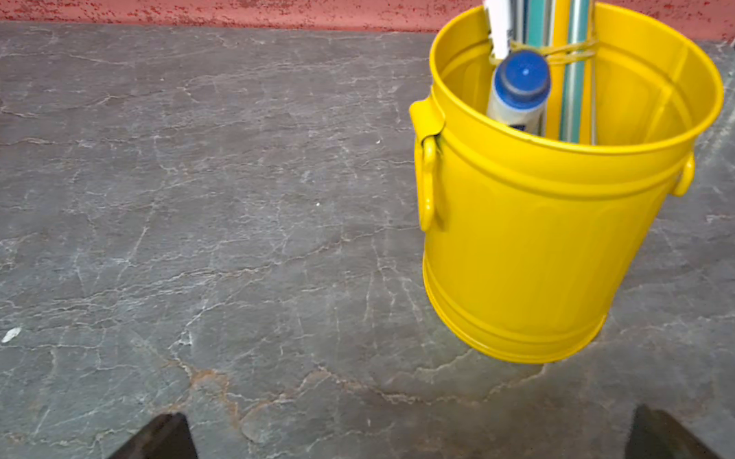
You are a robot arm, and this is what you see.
| camera-to-pixel (115, 89) distance (mm) | 356 |
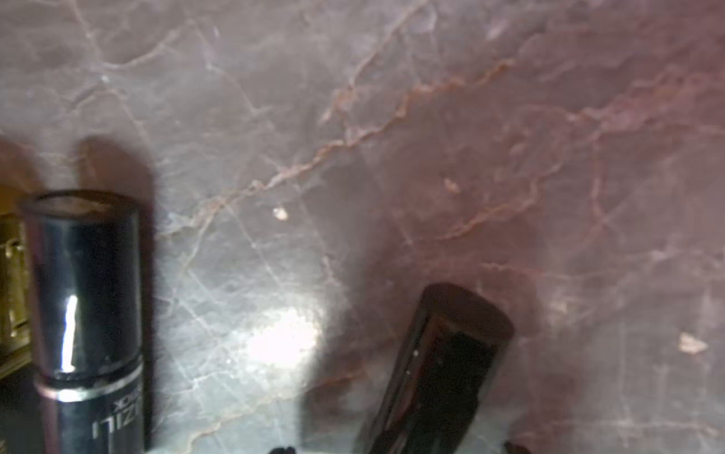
| camera-to-pixel (483, 435) distance (mm) | 91 |
